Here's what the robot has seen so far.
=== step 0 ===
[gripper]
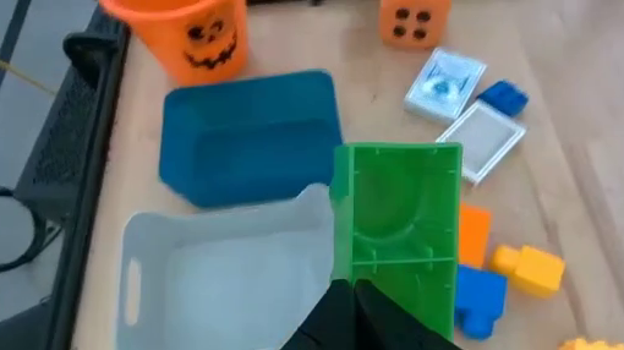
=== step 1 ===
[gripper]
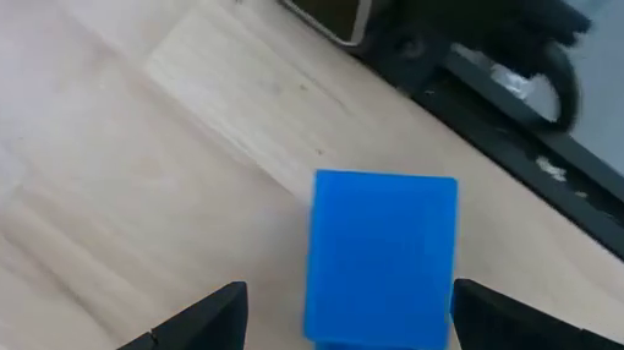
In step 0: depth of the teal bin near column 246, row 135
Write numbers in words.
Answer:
forty-eight centimetres
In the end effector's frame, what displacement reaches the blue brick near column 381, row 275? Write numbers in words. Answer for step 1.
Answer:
right one centimetre, up one centimetre, back two centimetres
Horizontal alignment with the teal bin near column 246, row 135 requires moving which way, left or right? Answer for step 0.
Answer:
left
